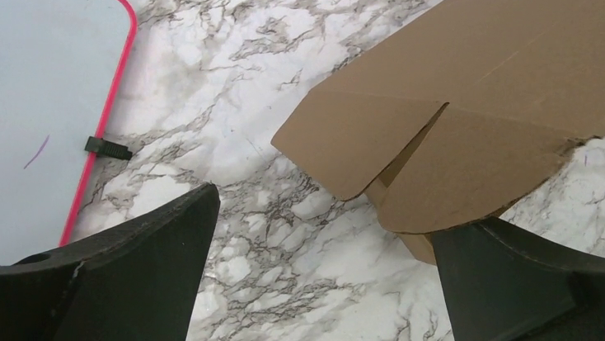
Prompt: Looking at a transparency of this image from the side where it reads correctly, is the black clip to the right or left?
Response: left

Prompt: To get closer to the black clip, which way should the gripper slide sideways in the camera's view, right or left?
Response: left

